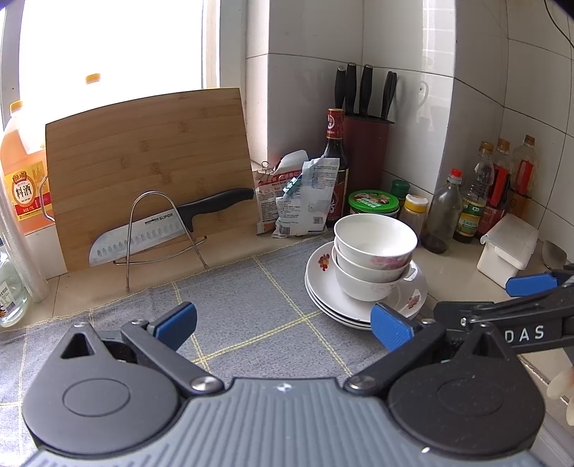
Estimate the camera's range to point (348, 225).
Close to 37.3 centimeters.
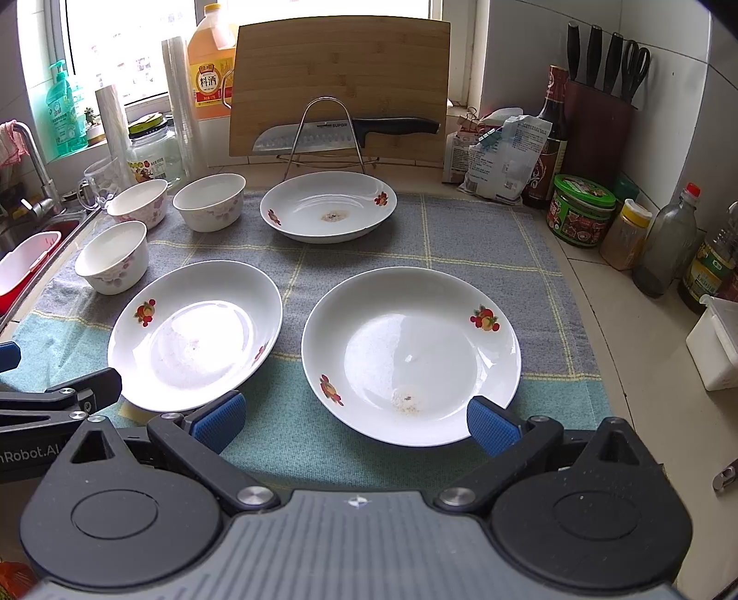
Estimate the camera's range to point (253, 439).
Close to 24.9 centimeters.
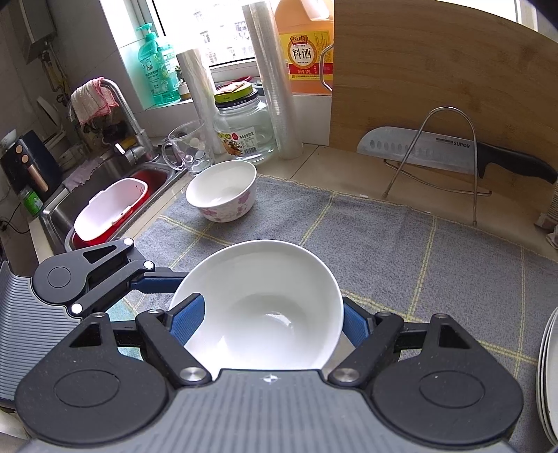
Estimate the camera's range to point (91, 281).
Close to 14.1 centimeters.
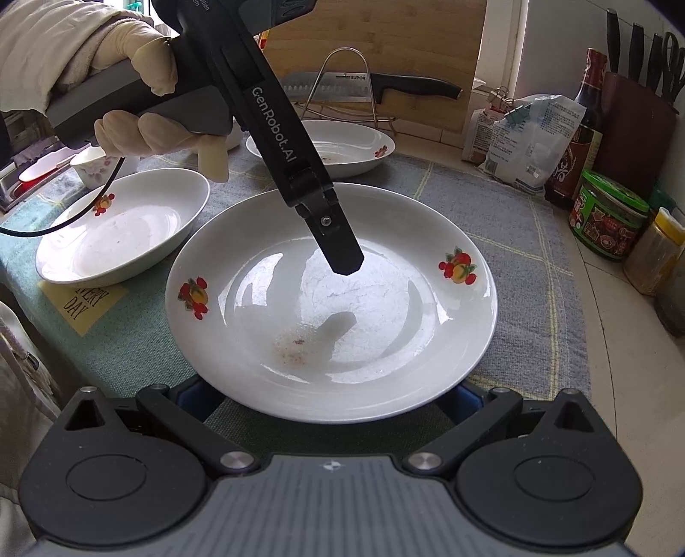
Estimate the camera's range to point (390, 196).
Close to 20.6 centimeters.
